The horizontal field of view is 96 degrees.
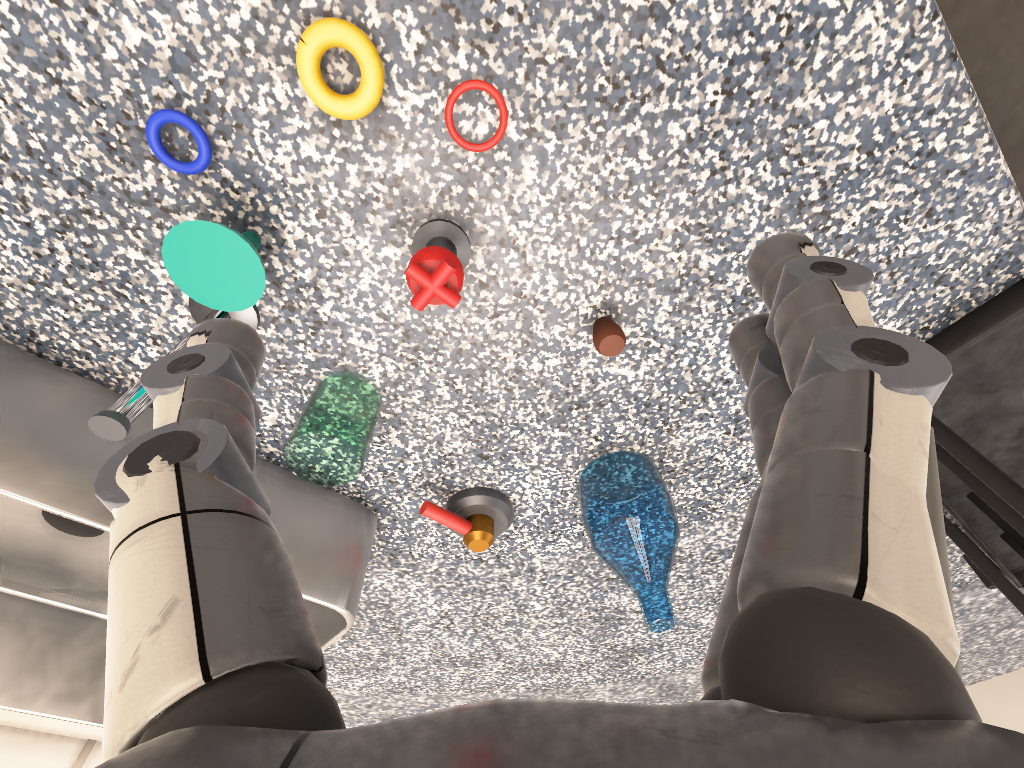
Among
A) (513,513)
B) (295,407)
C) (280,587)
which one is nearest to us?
(280,587)

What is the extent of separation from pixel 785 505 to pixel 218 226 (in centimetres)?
38.6

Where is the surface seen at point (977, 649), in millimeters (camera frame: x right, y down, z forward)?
(965, 551, 948)

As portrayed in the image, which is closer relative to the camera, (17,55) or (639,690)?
(17,55)

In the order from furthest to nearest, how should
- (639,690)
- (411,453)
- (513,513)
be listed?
(639,690) > (513,513) > (411,453)

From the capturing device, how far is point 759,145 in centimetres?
37.0

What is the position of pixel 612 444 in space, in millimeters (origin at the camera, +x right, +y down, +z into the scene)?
(123, 74, 559)

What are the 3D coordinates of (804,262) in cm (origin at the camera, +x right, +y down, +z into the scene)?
(6.3, -2.6, 9.9)

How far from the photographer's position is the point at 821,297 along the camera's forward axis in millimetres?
86

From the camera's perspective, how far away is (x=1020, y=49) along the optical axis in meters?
1.06

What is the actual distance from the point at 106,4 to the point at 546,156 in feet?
1.02

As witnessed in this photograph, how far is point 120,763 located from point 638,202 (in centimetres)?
42.5

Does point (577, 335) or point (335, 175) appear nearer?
point (335, 175)

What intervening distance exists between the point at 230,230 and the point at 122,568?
0.34 meters

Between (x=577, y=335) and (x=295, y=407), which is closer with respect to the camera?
(x=577, y=335)

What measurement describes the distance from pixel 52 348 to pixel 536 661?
0.88 meters

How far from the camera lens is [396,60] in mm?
327

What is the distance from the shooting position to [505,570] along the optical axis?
2.317 feet

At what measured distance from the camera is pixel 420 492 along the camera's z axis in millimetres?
594

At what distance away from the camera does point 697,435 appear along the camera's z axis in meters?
0.56

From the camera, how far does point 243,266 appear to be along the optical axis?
344mm

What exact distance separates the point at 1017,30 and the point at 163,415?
1746 mm

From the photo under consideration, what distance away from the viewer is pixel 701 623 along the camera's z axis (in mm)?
832
